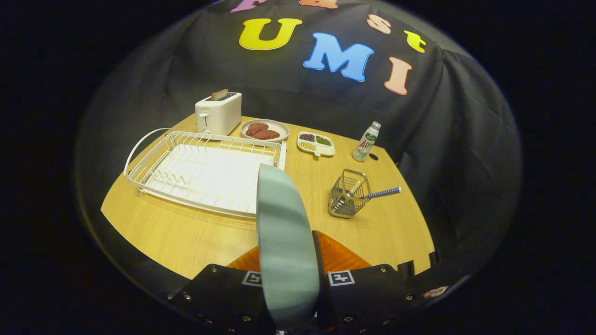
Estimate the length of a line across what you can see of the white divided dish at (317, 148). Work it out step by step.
Physical size ≈ 16.2 cm
Opposite edges: (297, 139), (334, 149)
Apparent size = sqrt((334 - 297)^2 + (149 - 139)^2) = 38 px
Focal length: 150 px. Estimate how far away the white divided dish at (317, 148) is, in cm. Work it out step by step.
Distance = focal length * physical size / apparent size = 150 * 16.2 / 38 = 63.9 cm
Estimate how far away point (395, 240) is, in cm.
31.3
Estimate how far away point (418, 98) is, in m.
0.638
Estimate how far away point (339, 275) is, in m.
0.066
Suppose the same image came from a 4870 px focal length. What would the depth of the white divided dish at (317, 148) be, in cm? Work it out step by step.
Distance = focal length * physical size / apparent size = 4870 * 16.2 / 38 = 2076.2 cm
